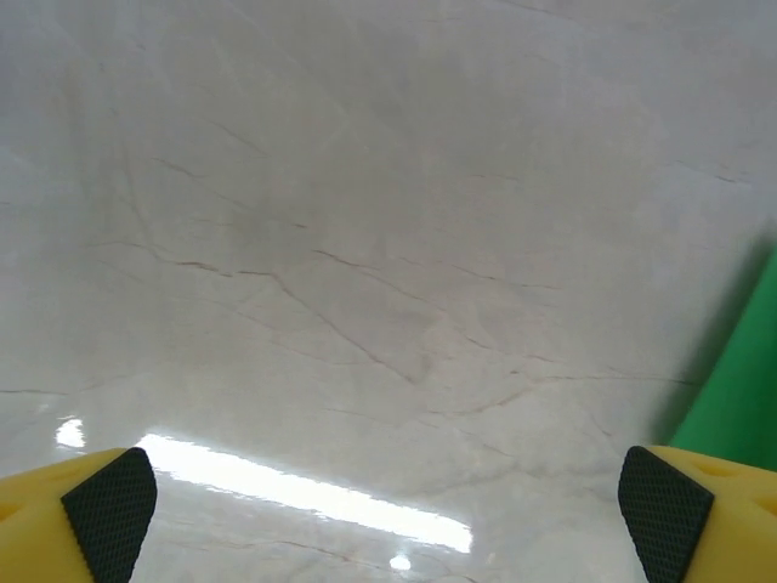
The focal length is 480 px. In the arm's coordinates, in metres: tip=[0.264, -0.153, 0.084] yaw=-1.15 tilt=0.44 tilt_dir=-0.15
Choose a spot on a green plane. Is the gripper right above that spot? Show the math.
Green plane: at (743, 377)
Spot straight below the gripper: (333, 381)
Gap right in the picture ≈ 0.160 m
Gap up in the picture ≈ -0.007 m
Picture right, in the arm's axes = (cos(yaw), sin(yaw)) = (cos(-1.15), sin(-1.15)) = (0.408, -0.913)
Picture up, in the arm's axes = (-sin(yaw), cos(yaw)) = (0.913, 0.408)
Move = gap right × picture right + gap up × picture up = 0.160 × (0.408, -0.913) + (-0.007) × (0.913, 0.408) = (0.059, -0.149) m
New position = tip + move = (0.264, -0.153) + (0.059, -0.149) = (0.323, -0.302) m
Distance to move = √(0.059² + (-0.149)²) = 0.160 m
Lined up (within 0.02 m)? 0.160 ≥ 0.02, so no
